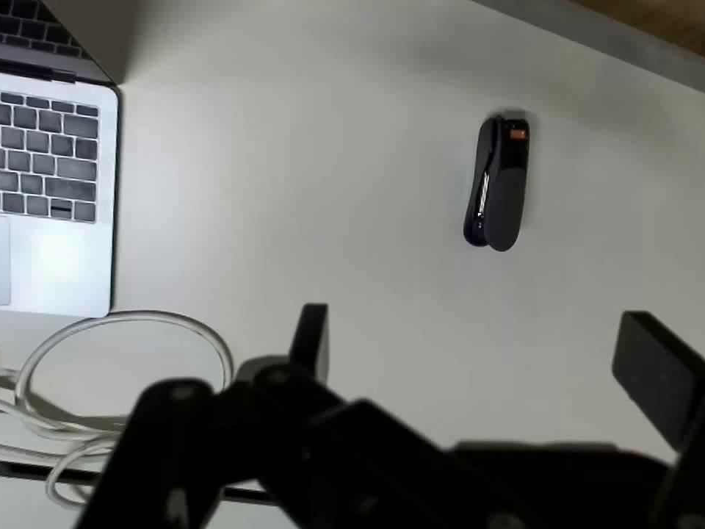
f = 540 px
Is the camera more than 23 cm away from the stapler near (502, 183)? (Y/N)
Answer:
Y
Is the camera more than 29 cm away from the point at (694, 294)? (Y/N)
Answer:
Y
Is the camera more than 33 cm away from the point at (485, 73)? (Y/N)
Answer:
Y
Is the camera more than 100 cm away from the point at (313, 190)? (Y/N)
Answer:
N
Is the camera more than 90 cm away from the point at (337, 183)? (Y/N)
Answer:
N
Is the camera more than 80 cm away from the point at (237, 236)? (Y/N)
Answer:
N
